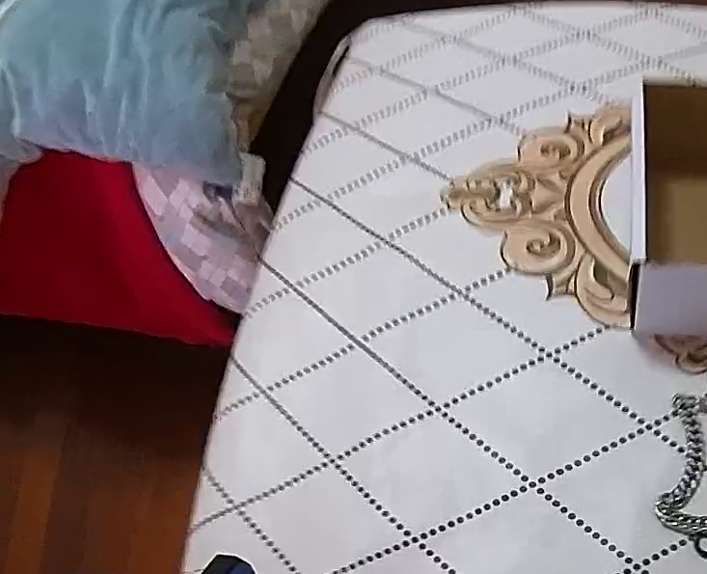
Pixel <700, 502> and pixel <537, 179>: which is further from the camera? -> pixel <537, 179>
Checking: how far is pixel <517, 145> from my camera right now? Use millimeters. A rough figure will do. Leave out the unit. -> 364
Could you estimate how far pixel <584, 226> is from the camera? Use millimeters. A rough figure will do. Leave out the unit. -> 316
